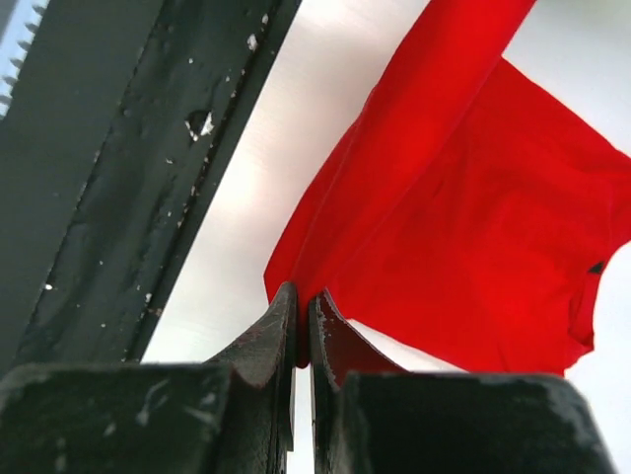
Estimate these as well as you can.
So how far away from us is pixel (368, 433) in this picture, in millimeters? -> Roughly 31 millimeters
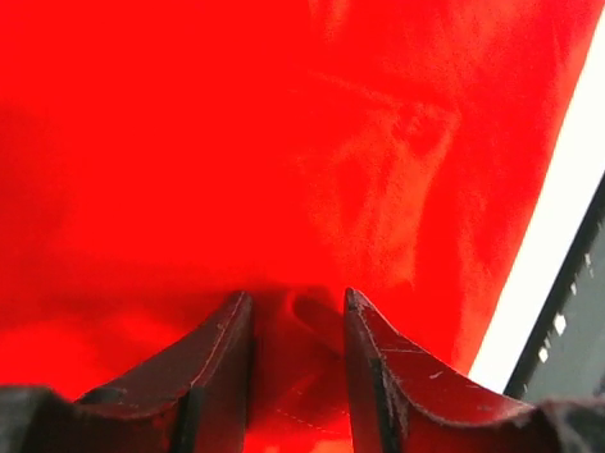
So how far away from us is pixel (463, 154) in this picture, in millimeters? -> Roughly 172 millimeters
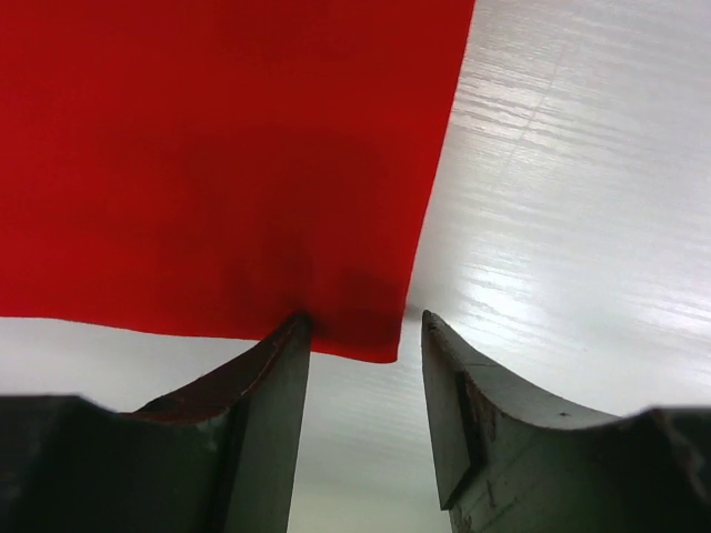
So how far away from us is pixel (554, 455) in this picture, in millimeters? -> Roughly 48 millimeters
